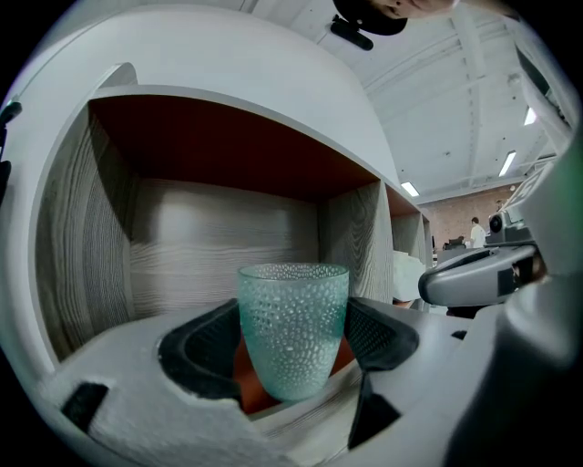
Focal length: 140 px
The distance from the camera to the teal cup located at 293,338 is 5.6cm.
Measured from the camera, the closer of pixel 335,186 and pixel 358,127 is pixel 335,186.
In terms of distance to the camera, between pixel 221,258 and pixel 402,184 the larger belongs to pixel 402,184.
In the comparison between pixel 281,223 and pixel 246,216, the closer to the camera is pixel 246,216.
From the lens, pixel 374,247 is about 16.8cm away.
